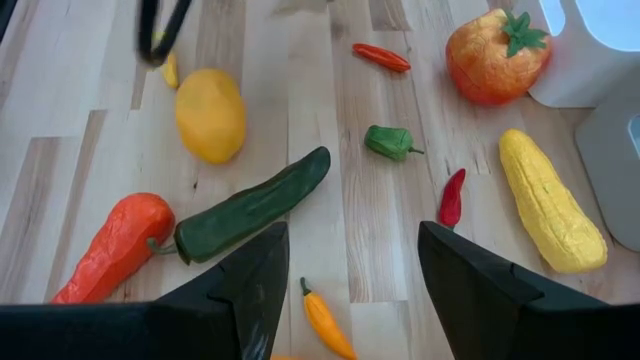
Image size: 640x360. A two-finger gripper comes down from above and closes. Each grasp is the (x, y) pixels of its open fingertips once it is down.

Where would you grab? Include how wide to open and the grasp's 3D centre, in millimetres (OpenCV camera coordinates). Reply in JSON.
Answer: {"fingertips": [[417, 193], [482, 215]], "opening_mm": 55, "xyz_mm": [103, 18, 267]}

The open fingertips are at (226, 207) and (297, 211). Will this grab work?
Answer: No

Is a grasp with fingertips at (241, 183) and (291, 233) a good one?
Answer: Yes

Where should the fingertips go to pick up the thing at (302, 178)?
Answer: [[245, 181], [279, 239]]

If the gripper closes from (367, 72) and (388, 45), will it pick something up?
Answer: Yes

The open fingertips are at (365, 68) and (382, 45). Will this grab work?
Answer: Yes

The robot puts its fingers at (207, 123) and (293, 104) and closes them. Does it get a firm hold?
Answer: No

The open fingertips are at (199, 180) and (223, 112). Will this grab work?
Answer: No

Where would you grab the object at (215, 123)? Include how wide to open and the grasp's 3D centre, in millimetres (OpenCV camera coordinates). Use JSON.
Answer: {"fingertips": [[172, 128], [259, 121]], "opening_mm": 70, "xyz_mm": [-87, -46, 263]}

